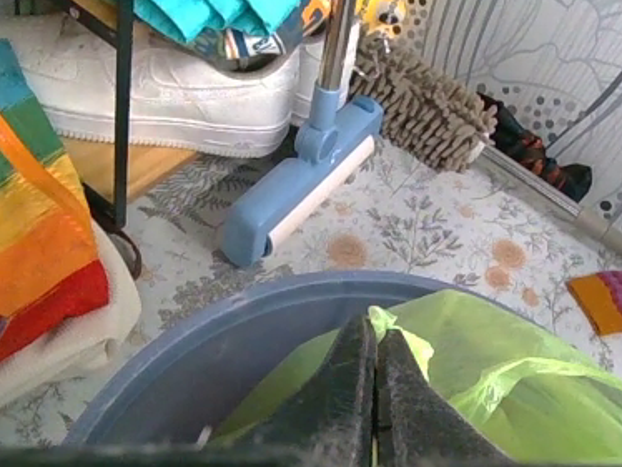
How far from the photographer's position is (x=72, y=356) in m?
0.47

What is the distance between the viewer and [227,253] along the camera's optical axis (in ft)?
1.96

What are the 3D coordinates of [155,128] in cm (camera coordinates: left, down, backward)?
(13.8, -9.3, -60.2)

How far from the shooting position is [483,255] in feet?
2.25

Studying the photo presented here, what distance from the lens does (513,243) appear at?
708 millimetres

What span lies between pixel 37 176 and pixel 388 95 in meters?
0.38

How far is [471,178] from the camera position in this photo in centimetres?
76.1

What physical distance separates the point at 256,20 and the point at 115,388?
0.984 feet

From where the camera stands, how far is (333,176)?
0.65 metres

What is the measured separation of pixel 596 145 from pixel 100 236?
0.60 meters

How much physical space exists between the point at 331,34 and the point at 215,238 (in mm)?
214

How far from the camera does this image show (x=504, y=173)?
2.514ft

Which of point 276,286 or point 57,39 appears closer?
point 276,286

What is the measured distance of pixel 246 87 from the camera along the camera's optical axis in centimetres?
57.9

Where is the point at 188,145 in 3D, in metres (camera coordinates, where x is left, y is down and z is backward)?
(0.112, -0.081, -0.620)

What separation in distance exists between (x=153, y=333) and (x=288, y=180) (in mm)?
177

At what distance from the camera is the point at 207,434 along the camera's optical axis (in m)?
0.26

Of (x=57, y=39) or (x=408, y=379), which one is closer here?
(x=408, y=379)

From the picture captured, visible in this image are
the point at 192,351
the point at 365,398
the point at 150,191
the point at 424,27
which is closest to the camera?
the point at 365,398

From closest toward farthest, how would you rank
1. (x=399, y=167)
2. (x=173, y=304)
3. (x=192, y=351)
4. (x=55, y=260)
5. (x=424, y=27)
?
(x=192, y=351)
(x=55, y=260)
(x=173, y=304)
(x=399, y=167)
(x=424, y=27)

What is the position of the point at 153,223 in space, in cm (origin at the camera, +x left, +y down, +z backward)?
(14.2, -0.8, -60.9)

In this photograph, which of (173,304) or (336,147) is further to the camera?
(336,147)
